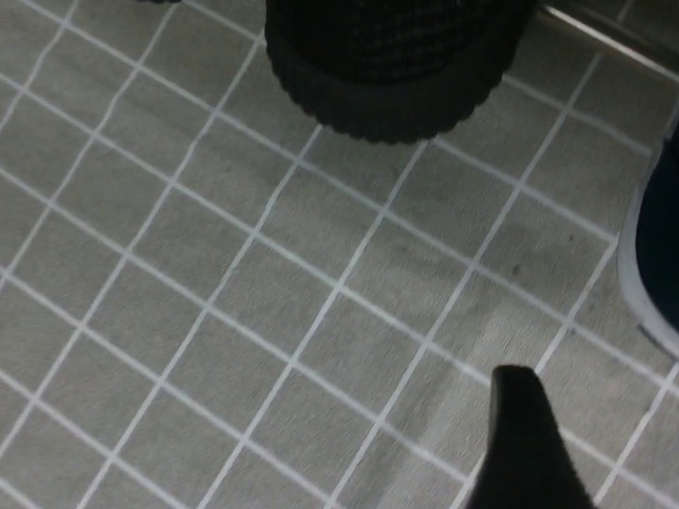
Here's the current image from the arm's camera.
1. Depth ordering question: the spot at (325, 34) in front of the spot at (182, 342) relative to the camera?
Yep
2. Work out how far the spot at (446, 160) is from the camera's viewpoint.
Approximately 296 mm.
3. Can you tell me which is farther away, the spot at (484, 164) or the spot at (3, 97)?
The spot at (3, 97) is further away.
4. Report the depth value at the spot at (308, 78).
Somewhere near 201 mm.
5. what is distance of the spot at (340, 204) to the camera
Estimated at 305 mm.
